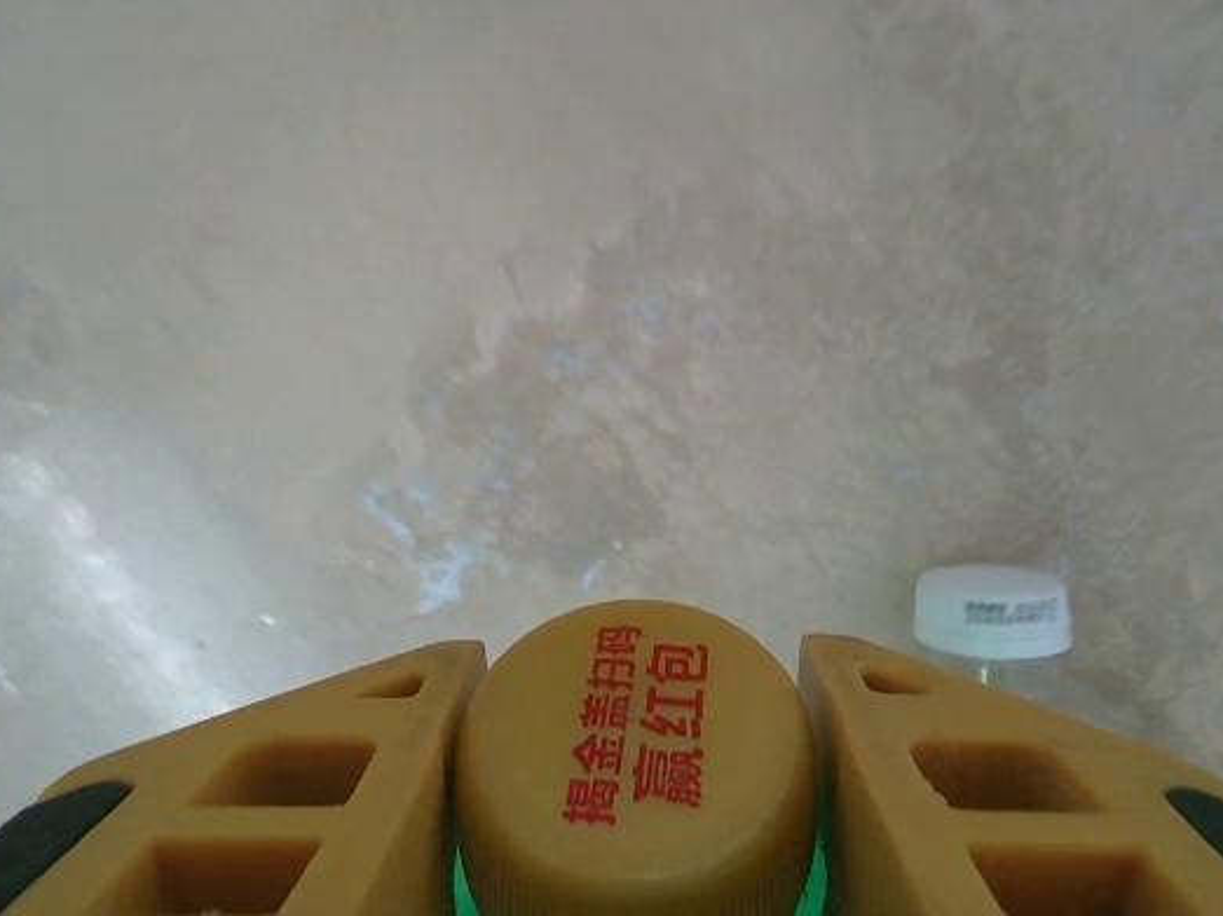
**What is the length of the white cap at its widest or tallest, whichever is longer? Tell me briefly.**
It's about 3.9 cm long.

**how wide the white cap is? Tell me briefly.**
About 2.5 cm, judging by the image.

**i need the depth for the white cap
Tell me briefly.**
That's 23.6 cm.

